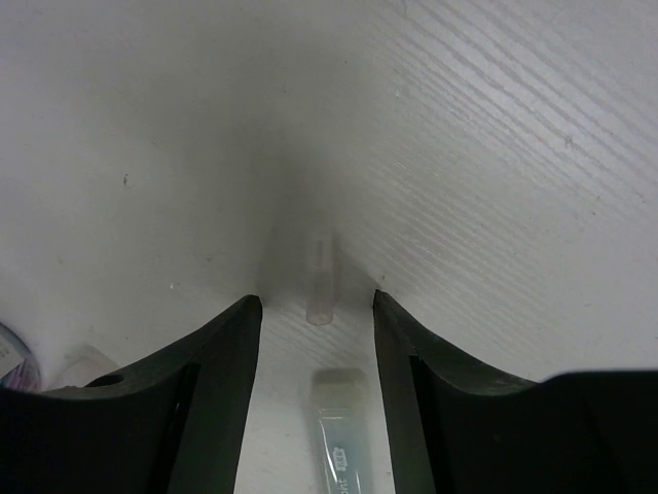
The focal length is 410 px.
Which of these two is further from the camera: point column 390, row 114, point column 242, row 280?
point column 242, row 280

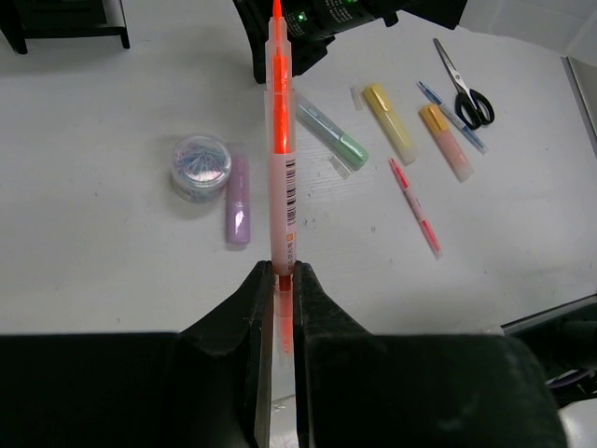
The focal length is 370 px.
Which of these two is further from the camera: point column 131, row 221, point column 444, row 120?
point column 444, row 120

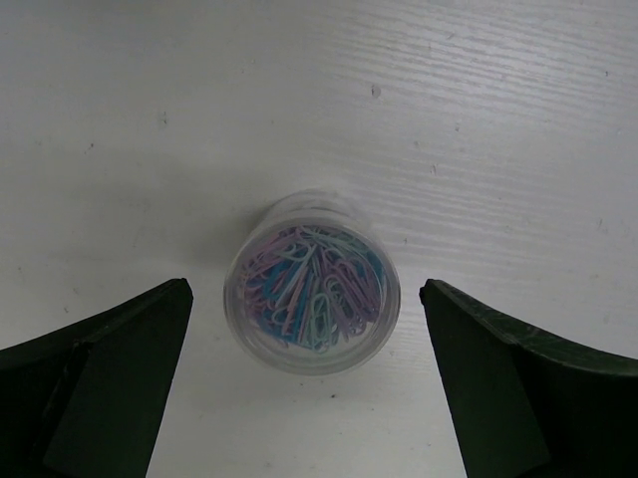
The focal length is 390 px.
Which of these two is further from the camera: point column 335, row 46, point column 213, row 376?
point column 213, row 376

